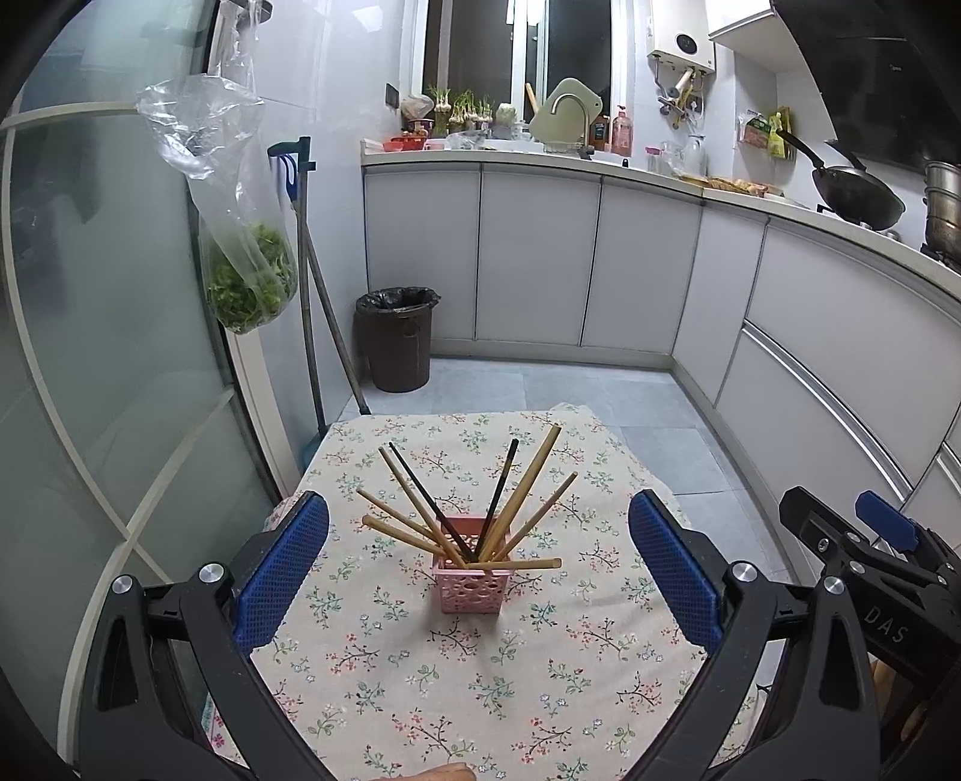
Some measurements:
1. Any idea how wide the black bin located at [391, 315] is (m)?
About 0.237 meters
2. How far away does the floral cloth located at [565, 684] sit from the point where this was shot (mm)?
About 297 millimeters
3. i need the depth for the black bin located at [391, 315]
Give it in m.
About 1.085 meters
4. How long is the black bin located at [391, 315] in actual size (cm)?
About 37.1 centimeters
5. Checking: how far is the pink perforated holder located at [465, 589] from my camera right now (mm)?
About 346 millimeters
